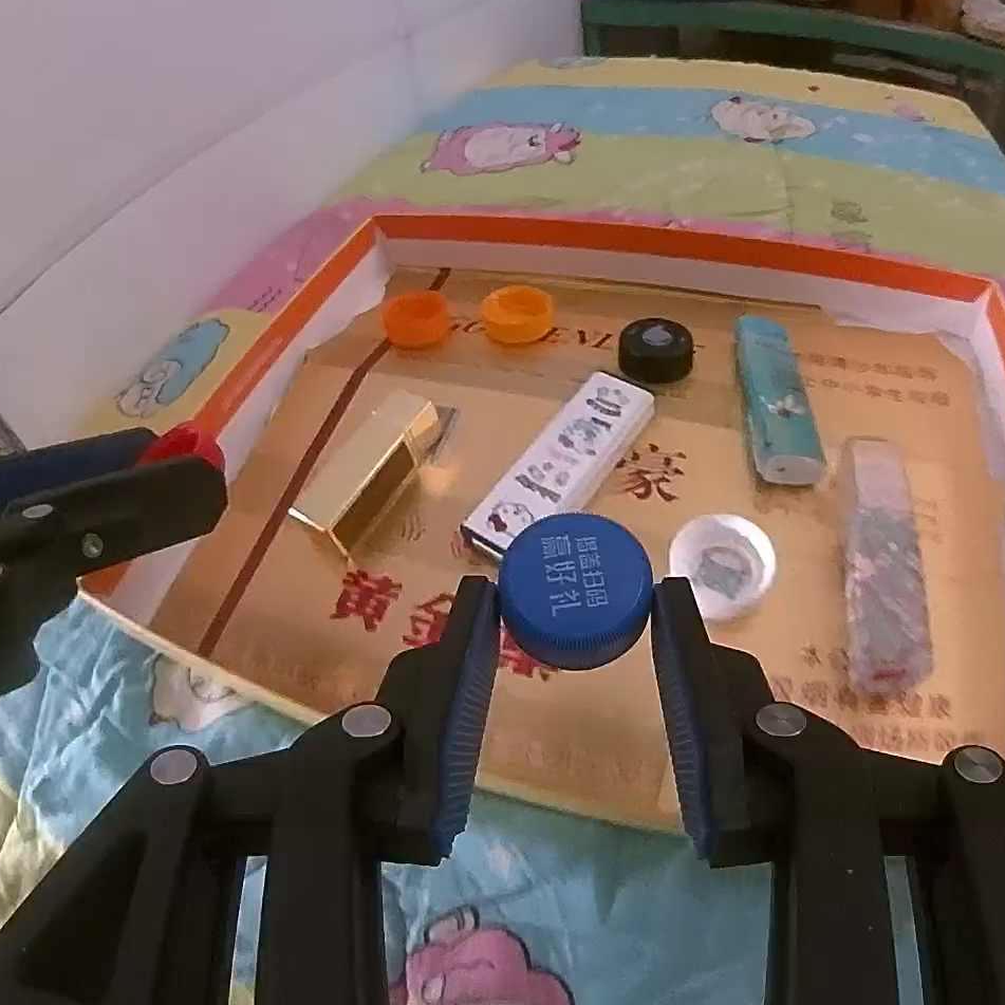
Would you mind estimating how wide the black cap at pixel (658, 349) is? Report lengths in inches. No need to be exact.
1
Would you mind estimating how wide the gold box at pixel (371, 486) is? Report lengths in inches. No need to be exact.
1
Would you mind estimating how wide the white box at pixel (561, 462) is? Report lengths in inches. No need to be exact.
1
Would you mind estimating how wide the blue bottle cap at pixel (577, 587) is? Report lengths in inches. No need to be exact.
1
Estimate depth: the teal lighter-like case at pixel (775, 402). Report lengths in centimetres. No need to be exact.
22
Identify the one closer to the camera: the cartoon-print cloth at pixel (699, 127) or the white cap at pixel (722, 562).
white cap
